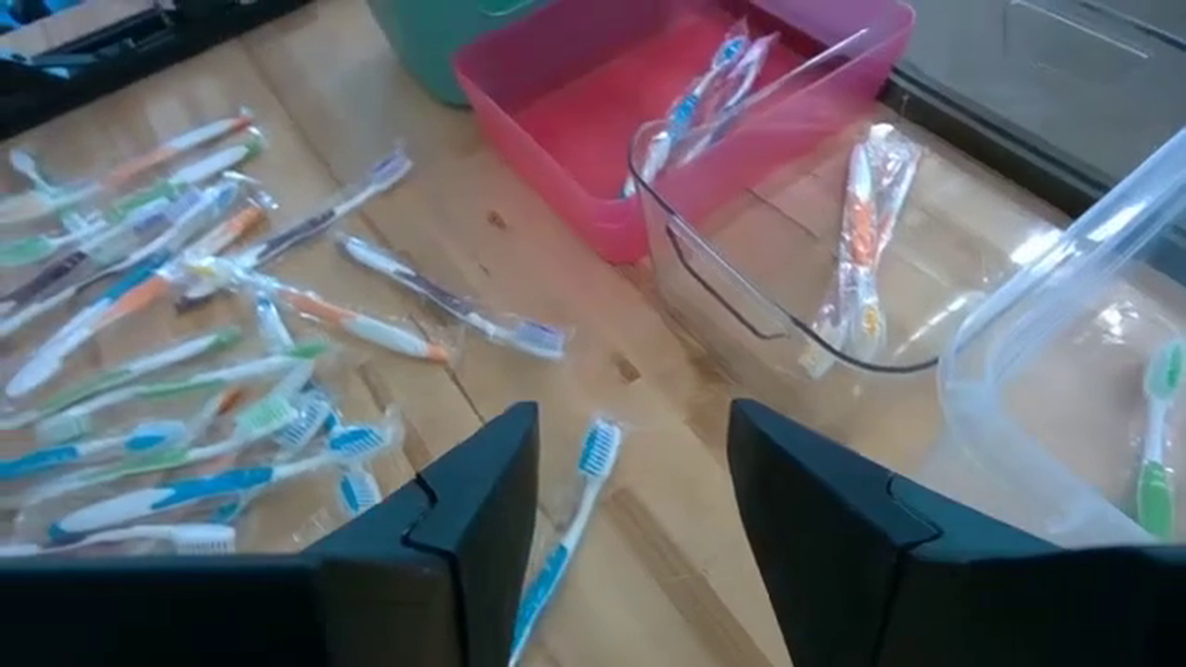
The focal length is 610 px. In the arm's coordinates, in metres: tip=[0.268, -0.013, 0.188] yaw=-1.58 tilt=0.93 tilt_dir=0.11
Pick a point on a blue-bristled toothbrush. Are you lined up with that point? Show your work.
Blue-bristled toothbrush: pixel (360, 441)
Going straight down, the gripper lands at: (682, 600)
Error right in the image: about -0.153 m
Error up in the image: about 0.070 m
Image right, in the arm's axes = (cos(yaw), sin(yaw)) = (cos(-1.58), sin(-1.58)) = (-0.009, -1.000)
Image up, in the arm's axes = (-sin(yaw), cos(yaw)) = (1.000, -0.009)
Move = error right * image right + error up * image up = -0.153 * (-0.009, -1.000) + 0.070 * (1.000, -0.009) = (0.071, 0.152) m
New position = tip + move = (0.268, -0.013) + (0.071, 0.152) = (0.339, 0.139) m
Distance to move = sqrt(0.071^2 + 0.152^2) = 0.168 m
Lined up (within 0.02 m)? 0.168 >= 0.02, so no
